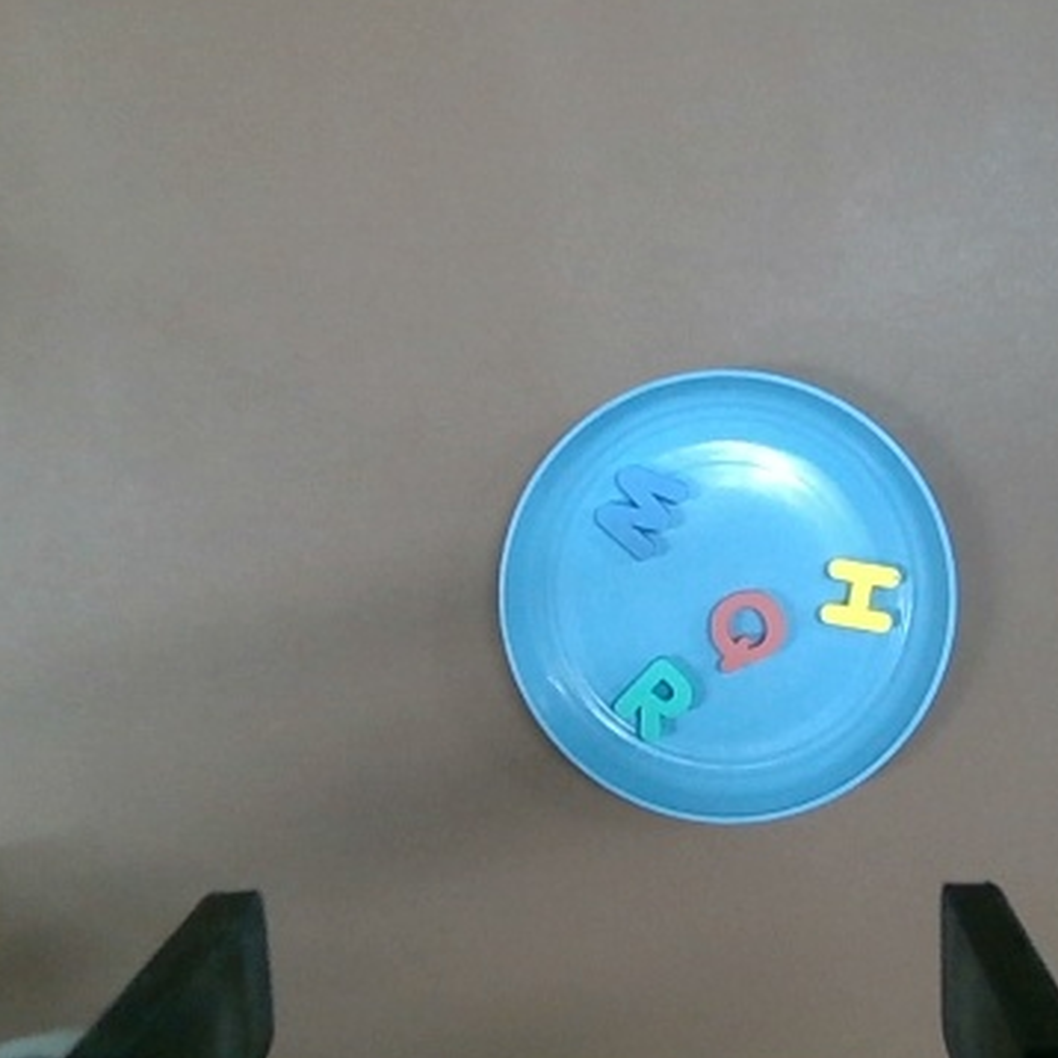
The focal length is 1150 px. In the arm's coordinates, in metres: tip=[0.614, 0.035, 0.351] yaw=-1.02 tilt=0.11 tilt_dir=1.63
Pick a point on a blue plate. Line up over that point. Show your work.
Blue plate: at (725, 568)
Where the gripper would land: (731, 571)
Gap right in the picture: about -0.002 m
Gap up in the picture: about 0.001 m
Picture right, in the arm's axes = (cos(yaw), sin(yaw)) = (cos(-1.02), sin(-1.02)) = (0.523, -0.852)
Picture up, in the arm's axes = (-sin(yaw), cos(yaw)) = (0.852, 0.523)
Move = gap right * picture right + gap up * picture up = -0.002 * (0.523, -0.852) + 0.001 * (0.852, 0.523) = (0.000, 0.002) m
New position = tip + move = (0.614, 0.035) + (0.000, 0.002) = (0.614, 0.037) m
Distance to move = sqrt(0.000^2 + 0.002^2) = 0.002 m
Lined up already (within 0.02 m)? 0.002 < 0.02, so yes
